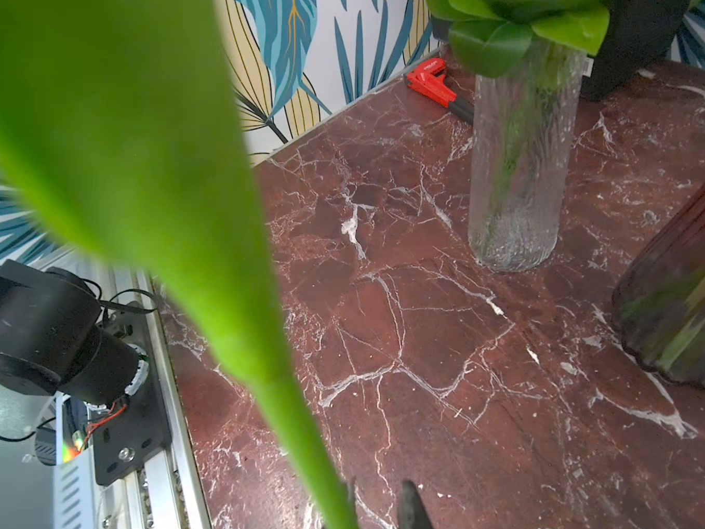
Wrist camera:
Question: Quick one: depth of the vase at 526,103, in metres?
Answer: Around 0.229 metres

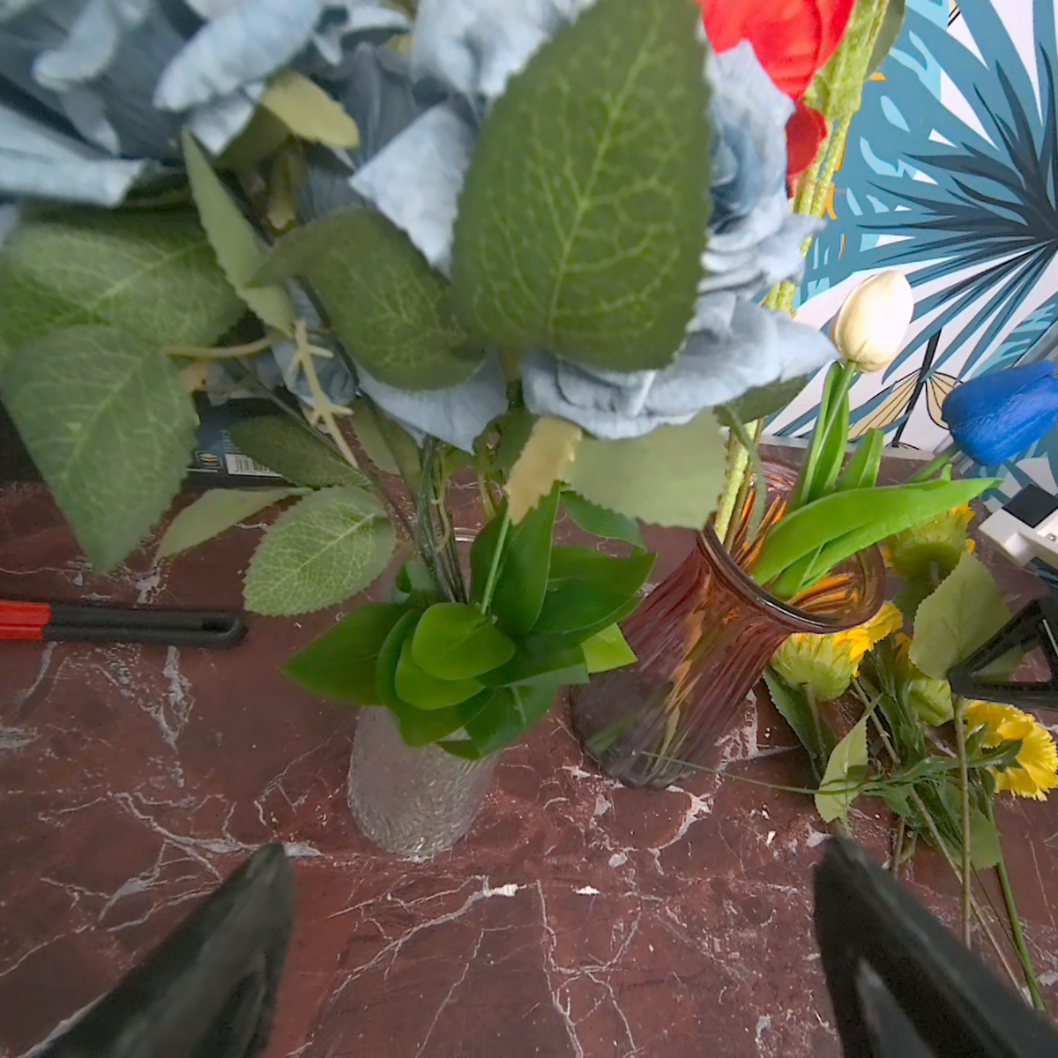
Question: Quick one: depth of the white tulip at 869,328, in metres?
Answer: Around 0.286 metres

